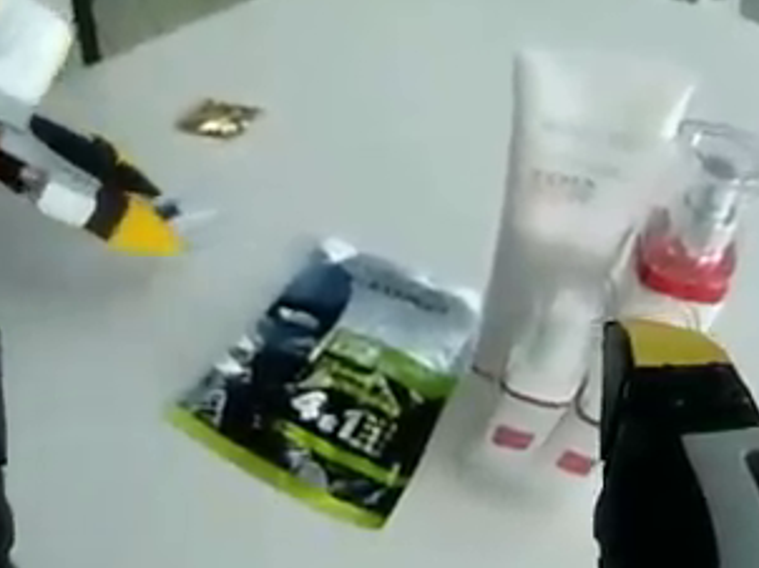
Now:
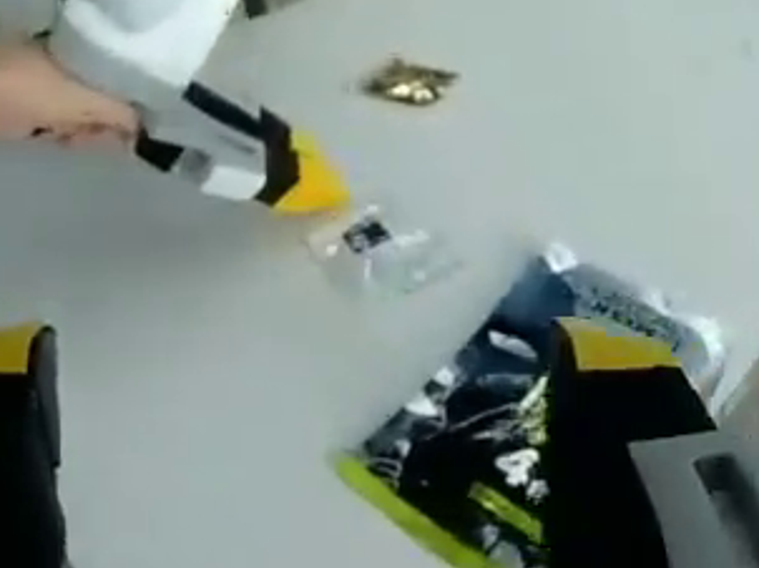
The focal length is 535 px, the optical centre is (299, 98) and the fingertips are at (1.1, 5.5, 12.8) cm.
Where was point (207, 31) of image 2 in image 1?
[52, 61]
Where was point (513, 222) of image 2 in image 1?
[302, 224]
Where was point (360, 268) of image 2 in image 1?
[175, 269]
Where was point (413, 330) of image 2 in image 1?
[219, 311]
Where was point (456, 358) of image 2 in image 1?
[254, 329]
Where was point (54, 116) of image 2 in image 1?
out of view
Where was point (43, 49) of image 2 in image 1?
out of view
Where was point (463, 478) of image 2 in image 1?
[269, 417]
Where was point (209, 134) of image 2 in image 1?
[48, 158]
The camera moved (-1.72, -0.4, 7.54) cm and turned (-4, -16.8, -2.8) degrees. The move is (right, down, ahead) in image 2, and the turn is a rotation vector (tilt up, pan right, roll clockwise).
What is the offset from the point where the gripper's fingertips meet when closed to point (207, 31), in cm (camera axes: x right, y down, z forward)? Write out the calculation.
In image 1: (52, 61)
Lens distortion: too large to triangulate
Depth by eye: about 21.7 cm
Right of the camera = (x - centre x) * depth / focal length = (207 - 299) * 21.7 / 535 = -3.7 cm
Down from the camera = (y - centre y) * depth / focal length = (31 - 98) * 21.7 / 535 = -2.7 cm
Offset = (right, down, depth) - fingertips = (-3.7, -2.7, 21.7) - (1.1, 5.5, 12.8) = (-4.8, -8.2, 8.9) cm
Between the fingers? no
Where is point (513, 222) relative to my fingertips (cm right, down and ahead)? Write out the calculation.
In image 1: (302, 224)
Lens distortion: too large to triangulate
Depth by eye: about 27.8 cm
Right of the camera: about 12.0 cm
Down from the camera: about 7.0 cm
Offset = (right, down, depth) - fingertips = (12.0, 7.0, 27.8) - (1.1, 5.5, 12.8) = (10.9, 1.5, 15.0) cm
Between the fingers? no
